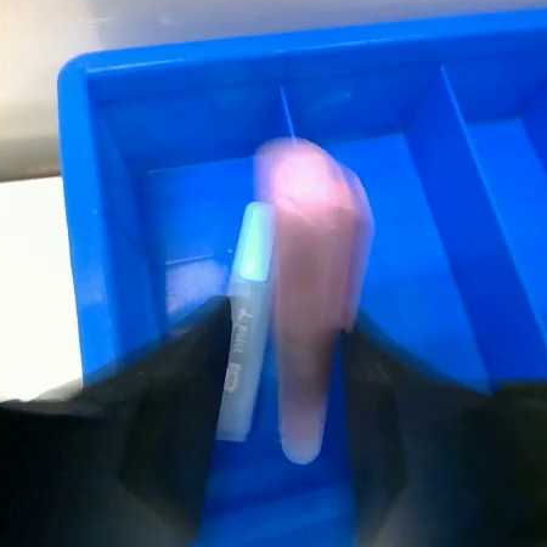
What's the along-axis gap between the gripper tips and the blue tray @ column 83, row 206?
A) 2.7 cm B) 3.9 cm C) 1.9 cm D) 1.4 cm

B

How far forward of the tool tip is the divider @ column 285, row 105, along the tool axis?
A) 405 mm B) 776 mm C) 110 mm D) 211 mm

C

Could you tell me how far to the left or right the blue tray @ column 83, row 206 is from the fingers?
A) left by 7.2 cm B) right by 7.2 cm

A

